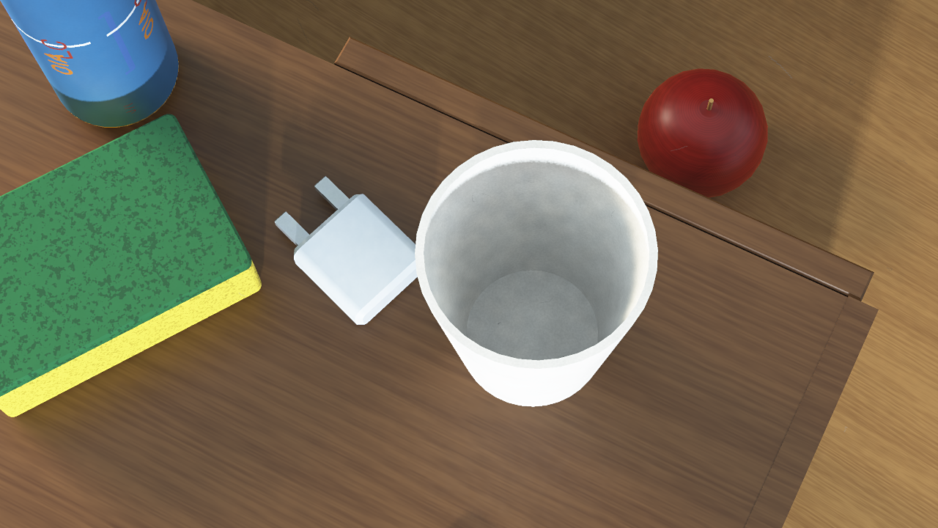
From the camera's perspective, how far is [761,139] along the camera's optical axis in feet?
2.996

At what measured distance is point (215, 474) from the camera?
2.114ft

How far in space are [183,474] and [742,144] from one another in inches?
15.58

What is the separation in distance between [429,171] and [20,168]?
0.561 ft

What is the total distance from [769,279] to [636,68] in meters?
0.341

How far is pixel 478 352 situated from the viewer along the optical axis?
1.822 feet

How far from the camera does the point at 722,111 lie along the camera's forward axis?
90.0cm

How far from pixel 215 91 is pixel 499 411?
18.4 cm

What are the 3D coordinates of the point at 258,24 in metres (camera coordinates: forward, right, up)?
(0.999, -0.128, 0.145)

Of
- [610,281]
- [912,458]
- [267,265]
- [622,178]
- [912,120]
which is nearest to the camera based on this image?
[622,178]

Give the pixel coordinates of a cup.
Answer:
[536,266]

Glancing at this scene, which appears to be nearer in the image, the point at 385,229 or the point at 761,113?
the point at 385,229

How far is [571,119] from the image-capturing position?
974mm

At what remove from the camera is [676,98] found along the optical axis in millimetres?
907

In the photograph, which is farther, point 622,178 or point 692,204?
point 692,204

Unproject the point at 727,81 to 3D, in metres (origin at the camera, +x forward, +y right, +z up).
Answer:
(0.912, 0.143, 0.101)

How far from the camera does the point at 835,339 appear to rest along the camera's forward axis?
0.657 m

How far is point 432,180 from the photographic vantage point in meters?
0.684
